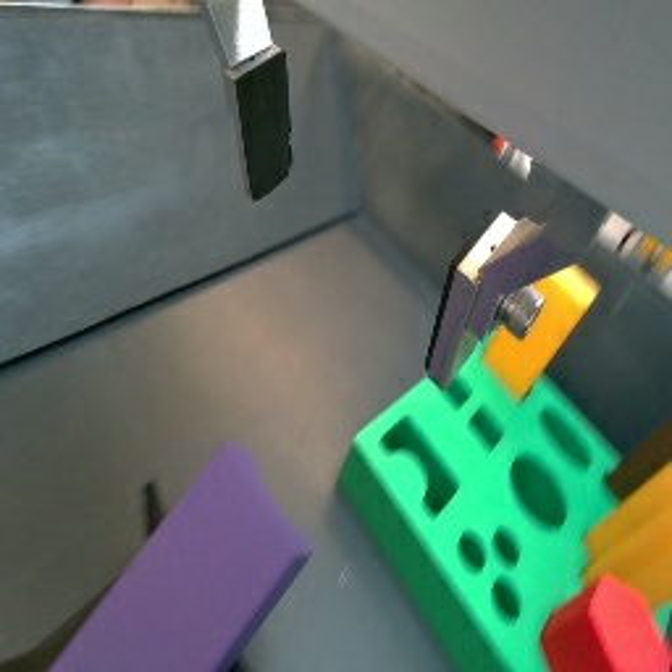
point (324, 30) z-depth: 22.5 in.
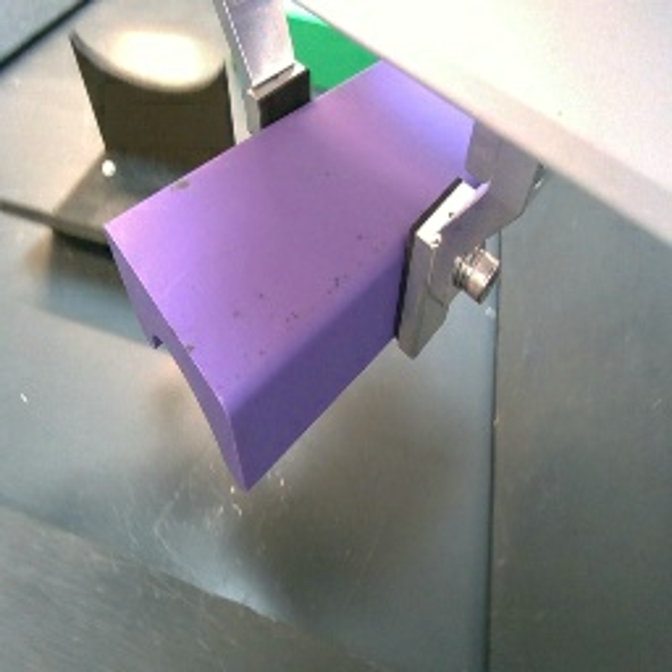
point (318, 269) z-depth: 4.1 in.
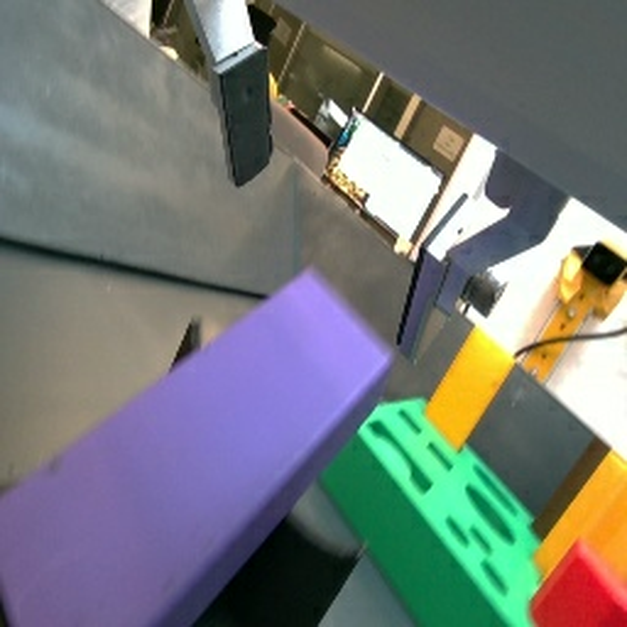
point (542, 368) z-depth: 21.7 in.
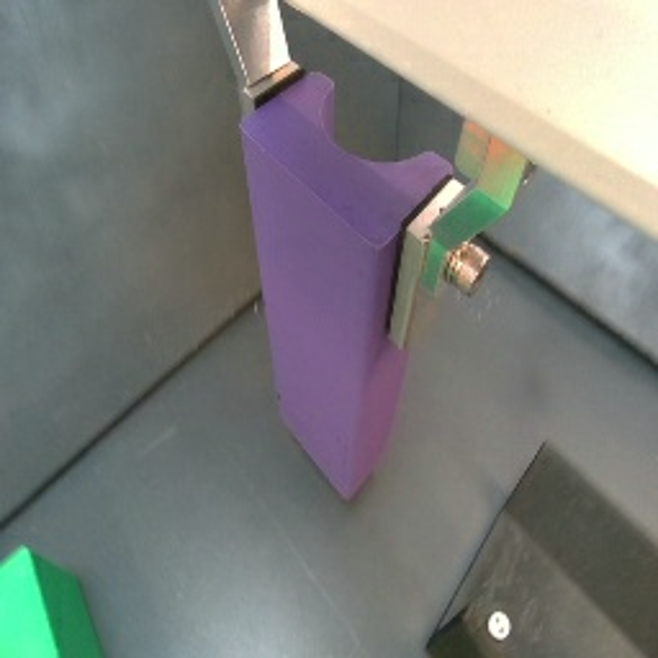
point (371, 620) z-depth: 8.7 in.
